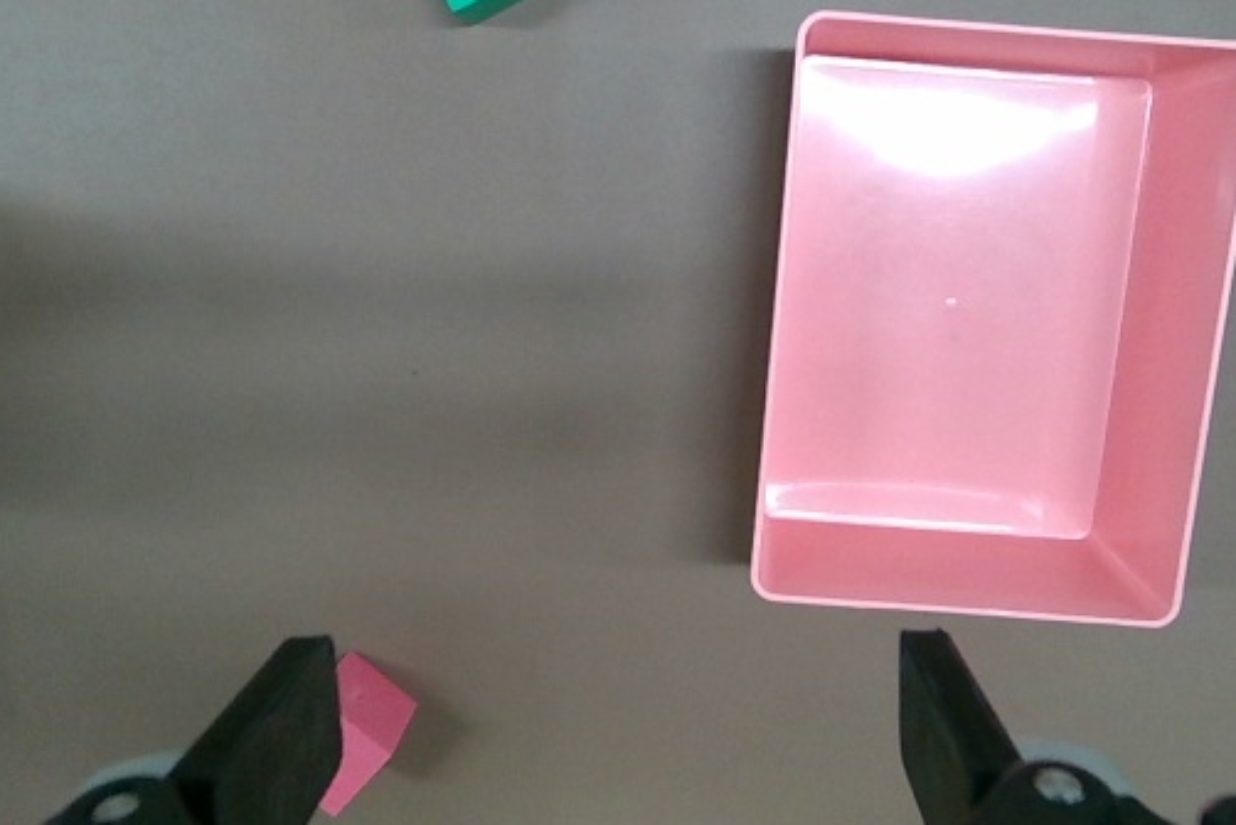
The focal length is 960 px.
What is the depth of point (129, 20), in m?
0.589
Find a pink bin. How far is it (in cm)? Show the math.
Pixel: (1013, 215)
Edge pixels: (775, 300), (1219, 339)
Size in the image = sqrt((1219 - 775)^2 + (339 - 300)^2) = 446 px
Real size ≈ 25.0 cm
Depth = focal length * real size / size in the image = 960 * 25.0 / 446 = 53.8 cm
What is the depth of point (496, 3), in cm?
56.1
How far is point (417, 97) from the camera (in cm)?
59.2
